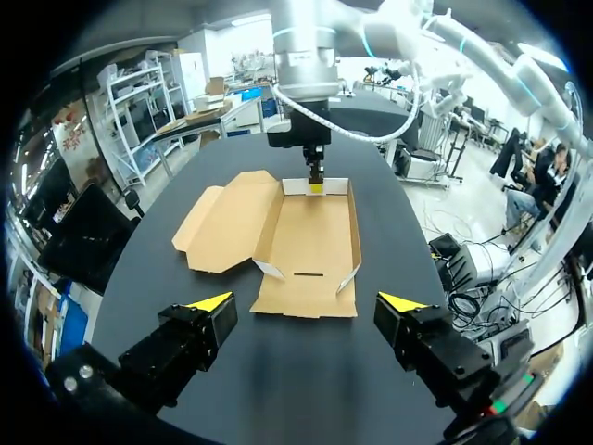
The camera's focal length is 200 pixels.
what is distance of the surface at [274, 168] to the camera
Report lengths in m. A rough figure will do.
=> about 0.51 m
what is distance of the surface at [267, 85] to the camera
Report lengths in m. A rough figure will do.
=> about 3.19 m
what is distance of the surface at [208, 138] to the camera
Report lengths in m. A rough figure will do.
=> about 1.72 m
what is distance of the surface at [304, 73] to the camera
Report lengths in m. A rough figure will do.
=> about 0.21 m
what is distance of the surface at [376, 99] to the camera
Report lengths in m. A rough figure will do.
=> about 1.30 m
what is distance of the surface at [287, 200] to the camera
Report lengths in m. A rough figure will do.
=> about 0.41 m
